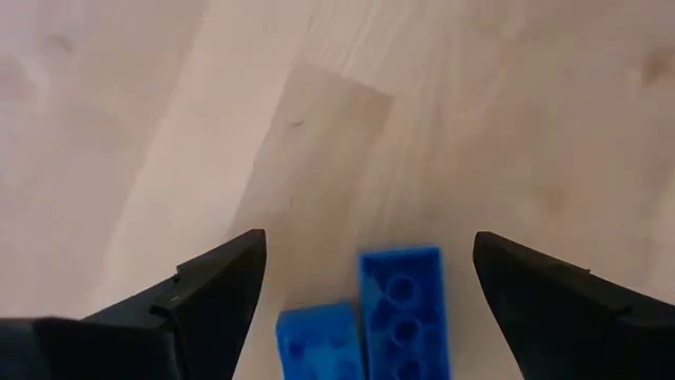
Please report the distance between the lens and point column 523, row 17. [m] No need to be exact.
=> The camera is 0.17m from point column 523, row 17.
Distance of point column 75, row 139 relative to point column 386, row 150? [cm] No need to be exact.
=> Best guess: 14cm.
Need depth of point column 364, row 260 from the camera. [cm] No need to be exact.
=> 14cm.
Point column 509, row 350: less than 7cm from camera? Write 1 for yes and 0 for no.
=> 0
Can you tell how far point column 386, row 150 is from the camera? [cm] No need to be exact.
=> Maybe 16cm.
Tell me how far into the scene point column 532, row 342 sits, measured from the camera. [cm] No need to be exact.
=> That's 8cm.
